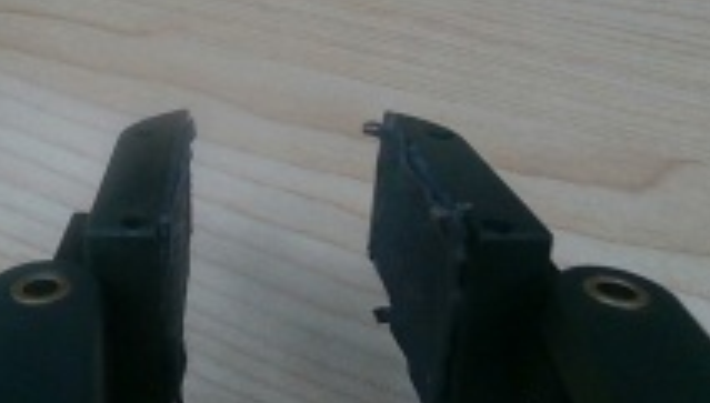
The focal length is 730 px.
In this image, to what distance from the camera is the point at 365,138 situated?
179mm

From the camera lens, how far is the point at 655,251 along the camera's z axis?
170 millimetres

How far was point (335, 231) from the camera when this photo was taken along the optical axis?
163 millimetres

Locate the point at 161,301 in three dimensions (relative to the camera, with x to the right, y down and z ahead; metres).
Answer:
(-0.020, 0.010, 0.074)

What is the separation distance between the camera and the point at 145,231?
7.2 cm

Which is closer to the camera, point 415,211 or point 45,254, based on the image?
point 415,211

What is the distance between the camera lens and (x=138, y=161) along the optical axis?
85 mm

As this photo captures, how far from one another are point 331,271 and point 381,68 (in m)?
0.062

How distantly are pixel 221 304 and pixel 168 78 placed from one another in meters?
0.067

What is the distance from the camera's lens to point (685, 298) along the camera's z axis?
16.5 cm

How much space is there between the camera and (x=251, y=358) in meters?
0.144

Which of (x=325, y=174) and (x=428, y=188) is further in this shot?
(x=325, y=174)

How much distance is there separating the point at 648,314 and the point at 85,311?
0.171 ft

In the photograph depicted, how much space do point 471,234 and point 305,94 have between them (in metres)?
0.115

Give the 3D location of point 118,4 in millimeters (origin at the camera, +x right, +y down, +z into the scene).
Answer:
(-68, -57, 197)

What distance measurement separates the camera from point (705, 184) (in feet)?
0.597

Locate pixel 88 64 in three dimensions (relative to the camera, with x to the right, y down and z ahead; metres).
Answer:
(-0.071, -0.036, 0.183)

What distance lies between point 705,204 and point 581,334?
0.404ft

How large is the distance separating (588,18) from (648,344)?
0.160m

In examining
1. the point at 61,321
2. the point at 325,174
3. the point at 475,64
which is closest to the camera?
the point at 61,321

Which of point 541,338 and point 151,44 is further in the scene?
point 151,44

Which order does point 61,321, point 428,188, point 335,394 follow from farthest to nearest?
point 335,394
point 428,188
point 61,321

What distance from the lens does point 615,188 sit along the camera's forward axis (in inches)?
7.02
